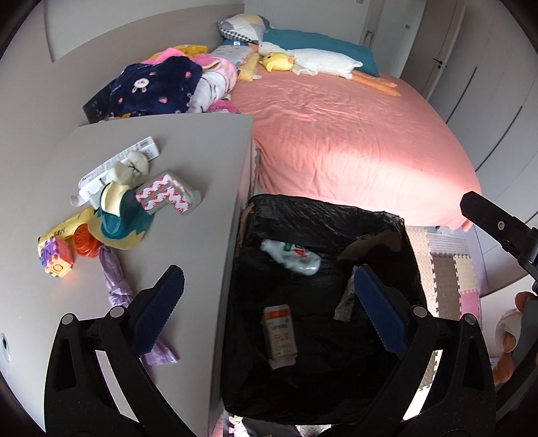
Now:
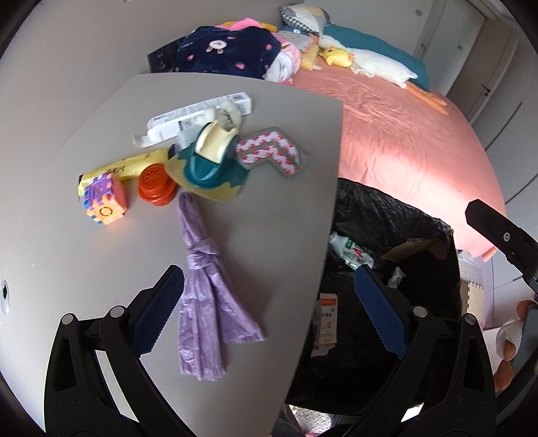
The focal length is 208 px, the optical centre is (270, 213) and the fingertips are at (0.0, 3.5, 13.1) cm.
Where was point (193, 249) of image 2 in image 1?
[111, 292]
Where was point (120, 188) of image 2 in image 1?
[65, 246]
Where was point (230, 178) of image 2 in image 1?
[136, 226]
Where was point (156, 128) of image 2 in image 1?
[84, 188]
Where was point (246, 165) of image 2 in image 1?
[148, 211]
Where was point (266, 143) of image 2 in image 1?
[163, 186]
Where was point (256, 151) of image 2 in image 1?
[155, 195]
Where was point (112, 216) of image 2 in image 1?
[63, 270]
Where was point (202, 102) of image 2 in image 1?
[117, 155]
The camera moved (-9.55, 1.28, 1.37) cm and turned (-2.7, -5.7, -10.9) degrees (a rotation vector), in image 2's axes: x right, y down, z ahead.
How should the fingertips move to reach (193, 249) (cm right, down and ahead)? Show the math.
Same point in image 1: (111, 292)
Lens distortion: too large to triangulate
Estimated depth ≈ 16.1 cm
Right of the camera ≈ -6.3 cm
Down from the camera ≈ 2.9 cm
Offset = (right, down, depth) - fingertips = (-6.3, 2.9, 16.1) - (0.0, 3.5, 13.1) = (-6.3, -0.6, 3.0) cm
Is that point where the fingertips would close? no
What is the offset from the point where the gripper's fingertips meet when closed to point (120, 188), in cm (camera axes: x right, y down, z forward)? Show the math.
Same point in image 1: (65, 246)
Lens distortion: too large to triangulate
Estimated depth ≈ 19.1 cm
Right of the camera ≈ -17.1 cm
Down from the camera ≈ -2.9 cm
Offset = (right, down, depth) - fingertips = (-17.1, -2.9, 19.1) - (0.0, 3.5, 13.1) = (-17.1, -6.4, 6.0) cm
Is that point where the fingertips would close? no
